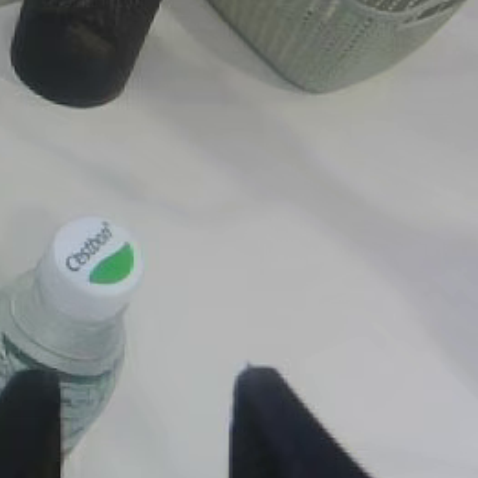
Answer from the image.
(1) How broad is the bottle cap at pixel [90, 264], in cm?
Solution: 3.0
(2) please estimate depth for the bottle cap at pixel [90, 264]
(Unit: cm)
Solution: 28.4
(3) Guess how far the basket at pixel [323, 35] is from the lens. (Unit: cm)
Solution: 60.9
